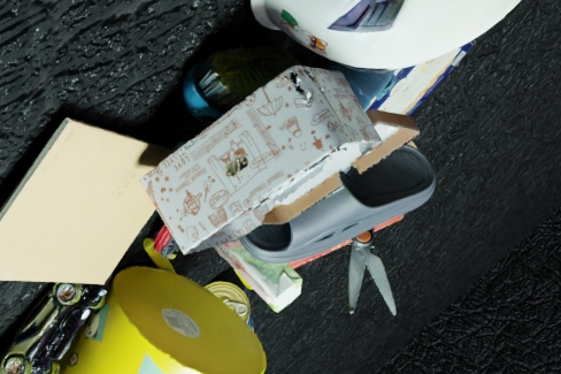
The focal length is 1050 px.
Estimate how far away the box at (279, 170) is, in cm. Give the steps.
Edges: (165, 226), (357, 99)
Actual size across the line of sight ≈ 21.0 cm
Size in the image = √((357 − 165)² + (226 − 99)²) = 230 px
Distance from the camera = focal length × actual size ÷ size in the image = 1050 × 21.0 ÷ 230 = 95.9 cm
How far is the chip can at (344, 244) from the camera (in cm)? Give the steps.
Edges: (216, 249), (402, 219)
Actual size across the line of sight ≈ 23.0 cm
Size in the image = √((402 − 216)² + (249 − 219)²) = 188 px
Distance from the camera = focal length × actual size ÷ size in the image = 1050 × 23.0 ÷ 188 = 128.5 cm
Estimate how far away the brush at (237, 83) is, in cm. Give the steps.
Edges: (191, 115), (284, 50)
Actual size across the line of sight ≈ 9.9 cm
Size in the image = √((284 − 191)² + (115 − 50)²) = 113 px
Distance from the camera = focal length × actual size ÷ size in the image = 1050 × 9.9 ÷ 113 = 92.0 cm
